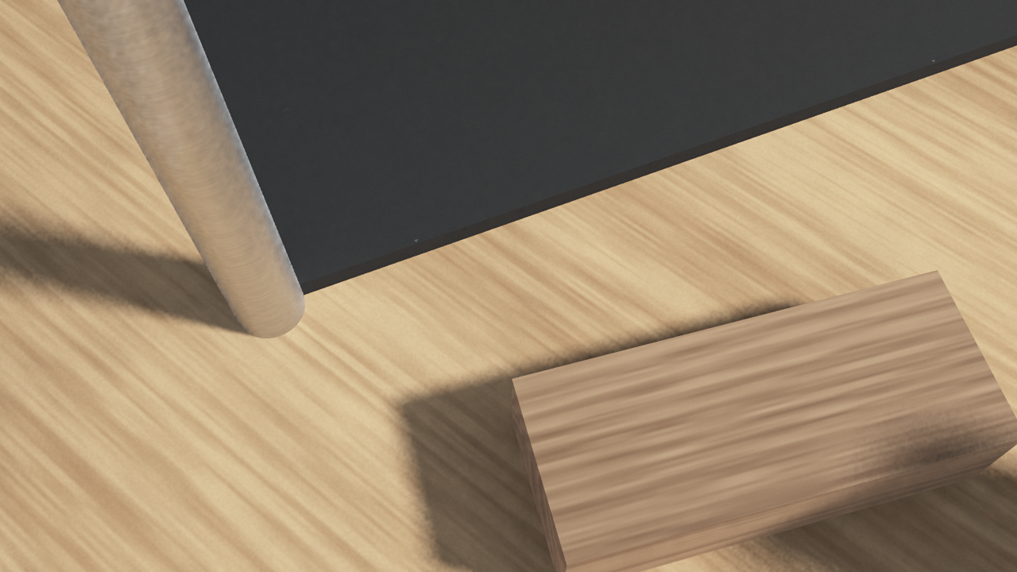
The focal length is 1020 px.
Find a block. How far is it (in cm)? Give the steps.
Position in the image: (757, 427)
Edges: (739, 321), (792, 528)
Apparent size = √((792 − 739)² + (528 − 321)²) = 214 px
True size ≈ 4.5 cm
Depth = focal length × true size ÷ apparent size = 1020 × 4.5 ÷ 214 = 21.4 cm
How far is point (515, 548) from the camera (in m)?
0.222
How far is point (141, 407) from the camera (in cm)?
23.8
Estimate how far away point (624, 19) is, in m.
0.284
